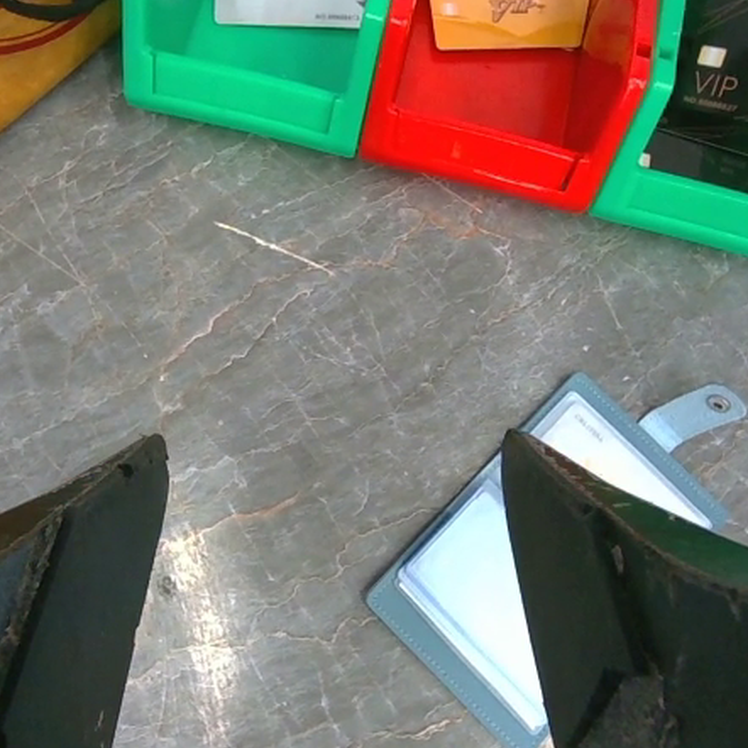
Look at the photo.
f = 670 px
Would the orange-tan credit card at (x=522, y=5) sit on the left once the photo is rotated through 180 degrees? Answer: Yes
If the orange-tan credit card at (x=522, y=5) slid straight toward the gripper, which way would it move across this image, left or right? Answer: Left
